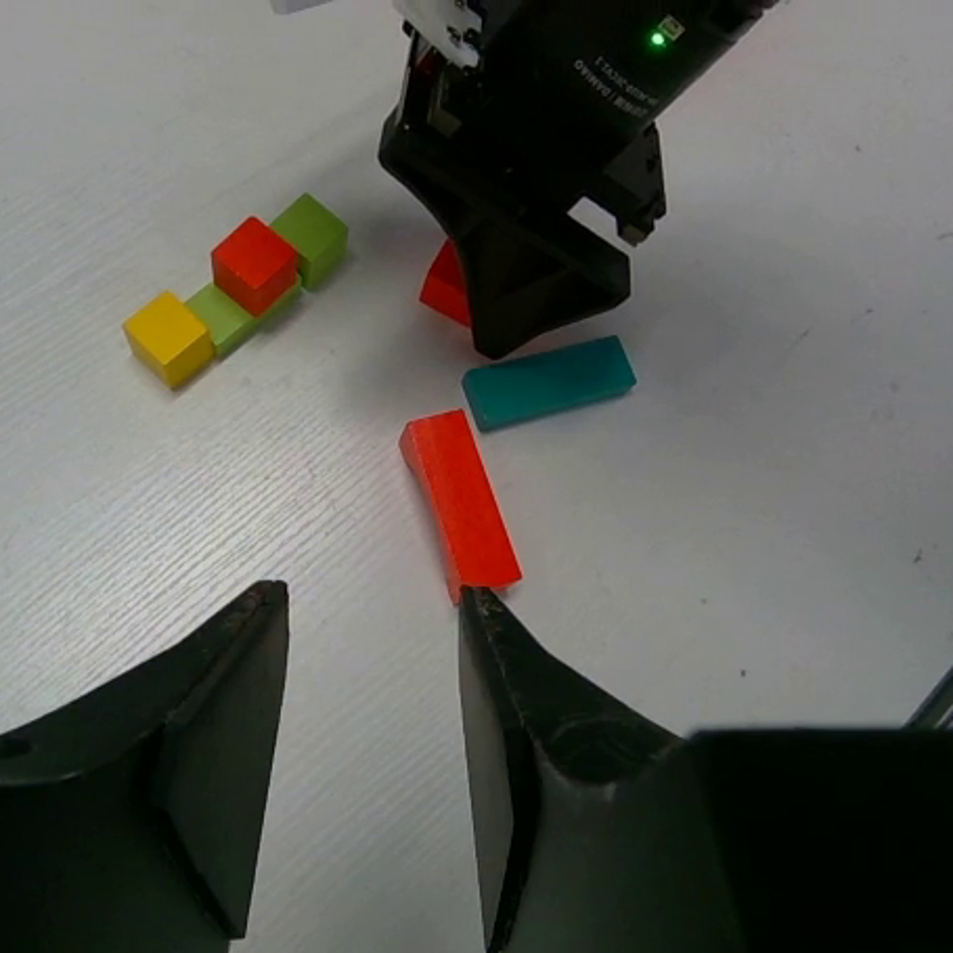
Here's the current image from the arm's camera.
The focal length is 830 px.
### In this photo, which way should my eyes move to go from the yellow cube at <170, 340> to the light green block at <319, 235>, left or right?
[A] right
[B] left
A

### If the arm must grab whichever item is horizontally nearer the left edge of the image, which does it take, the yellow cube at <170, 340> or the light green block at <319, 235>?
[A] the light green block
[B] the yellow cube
B

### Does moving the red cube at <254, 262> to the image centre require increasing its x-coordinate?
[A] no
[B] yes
B

